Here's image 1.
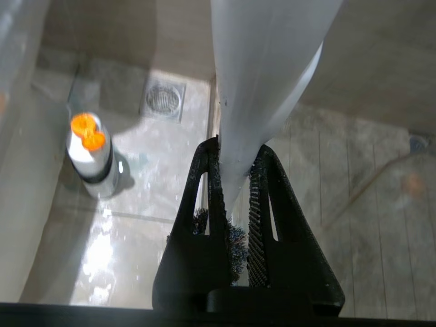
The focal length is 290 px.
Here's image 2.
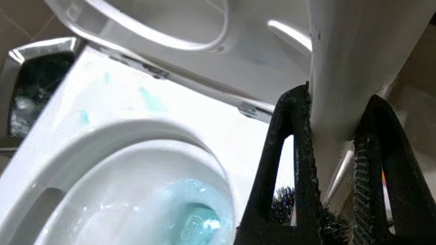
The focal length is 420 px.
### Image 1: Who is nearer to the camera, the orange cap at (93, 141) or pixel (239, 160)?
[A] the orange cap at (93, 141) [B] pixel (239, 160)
B

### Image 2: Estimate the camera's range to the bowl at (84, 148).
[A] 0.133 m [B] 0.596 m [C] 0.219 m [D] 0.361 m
B

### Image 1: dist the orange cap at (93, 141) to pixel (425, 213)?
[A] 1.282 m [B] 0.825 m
B

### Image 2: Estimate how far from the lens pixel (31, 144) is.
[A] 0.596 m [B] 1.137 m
A

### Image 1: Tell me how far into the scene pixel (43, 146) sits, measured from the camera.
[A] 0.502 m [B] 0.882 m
A

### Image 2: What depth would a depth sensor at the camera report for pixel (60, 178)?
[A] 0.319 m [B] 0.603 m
B

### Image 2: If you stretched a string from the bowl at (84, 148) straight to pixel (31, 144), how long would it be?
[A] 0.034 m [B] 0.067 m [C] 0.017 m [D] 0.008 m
B

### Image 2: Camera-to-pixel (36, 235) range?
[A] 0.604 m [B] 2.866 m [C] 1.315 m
A

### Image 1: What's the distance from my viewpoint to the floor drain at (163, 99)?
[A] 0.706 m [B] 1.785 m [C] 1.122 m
A

